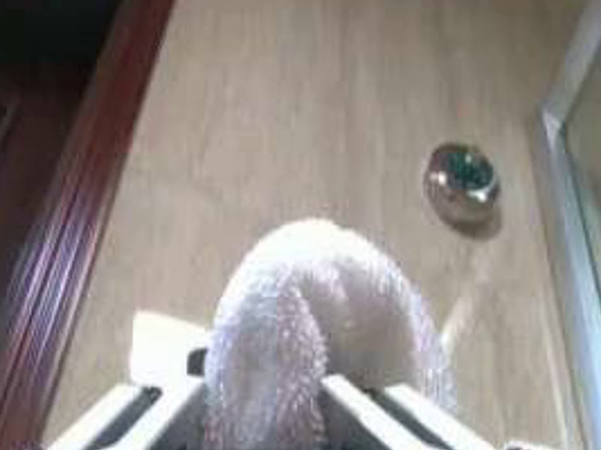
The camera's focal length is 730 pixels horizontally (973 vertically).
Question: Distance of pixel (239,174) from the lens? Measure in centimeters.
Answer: 87.6cm

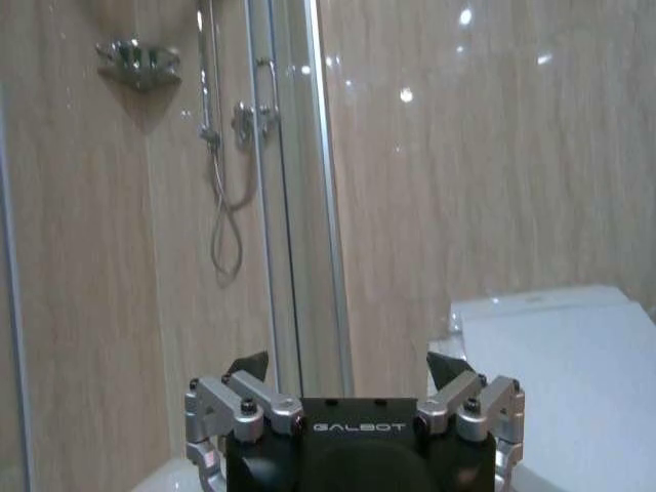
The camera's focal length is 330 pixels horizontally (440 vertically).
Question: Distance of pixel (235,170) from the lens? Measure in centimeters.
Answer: 143.2cm

